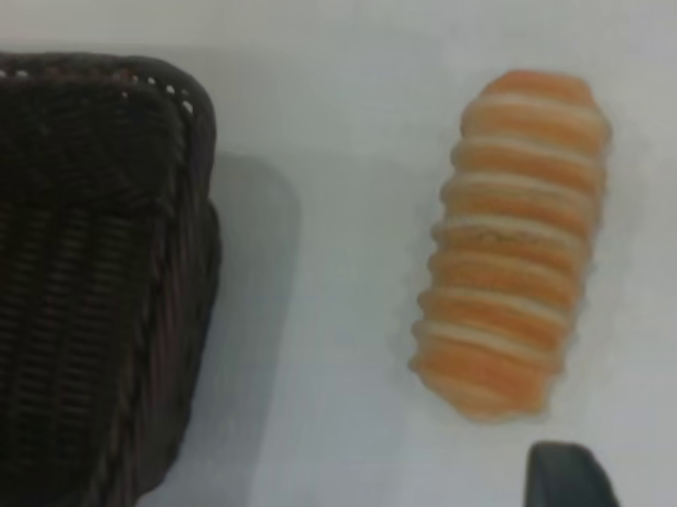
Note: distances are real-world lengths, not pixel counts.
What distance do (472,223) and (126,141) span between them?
0.480 ft

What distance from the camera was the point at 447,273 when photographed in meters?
0.363

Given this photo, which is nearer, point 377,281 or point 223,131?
point 377,281

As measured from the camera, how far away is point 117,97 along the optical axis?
362 mm

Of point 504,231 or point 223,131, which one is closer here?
point 504,231

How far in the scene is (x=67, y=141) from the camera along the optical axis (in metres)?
0.399

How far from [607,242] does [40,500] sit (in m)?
0.250

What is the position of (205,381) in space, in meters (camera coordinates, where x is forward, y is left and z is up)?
(0.416, 0.060, -0.058)

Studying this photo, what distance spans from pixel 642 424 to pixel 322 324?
0.139 meters

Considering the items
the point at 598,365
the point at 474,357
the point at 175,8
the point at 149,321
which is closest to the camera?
the point at 149,321

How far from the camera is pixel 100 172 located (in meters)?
0.414

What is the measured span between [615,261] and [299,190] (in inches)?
5.80

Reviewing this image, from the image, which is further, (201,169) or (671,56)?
(671,56)

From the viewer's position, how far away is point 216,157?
0.458 metres

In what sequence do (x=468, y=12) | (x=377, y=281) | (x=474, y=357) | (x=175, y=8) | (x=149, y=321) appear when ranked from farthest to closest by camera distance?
(x=175, y=8)
(x=468, y=12)
(x=377, y=281)
(x=474, y=357)
(x=149, y=321)

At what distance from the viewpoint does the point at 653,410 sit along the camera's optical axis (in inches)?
14.25

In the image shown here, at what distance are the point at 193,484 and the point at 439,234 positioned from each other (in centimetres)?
15.2

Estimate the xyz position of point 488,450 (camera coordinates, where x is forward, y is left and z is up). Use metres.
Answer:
(0.373, -0.060, -0.080)

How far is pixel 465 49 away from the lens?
44.3cm

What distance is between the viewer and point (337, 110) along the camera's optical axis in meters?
0.450

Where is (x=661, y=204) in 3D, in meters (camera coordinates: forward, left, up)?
(0.391, -0.135, 0.021)

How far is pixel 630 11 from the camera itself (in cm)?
42.7
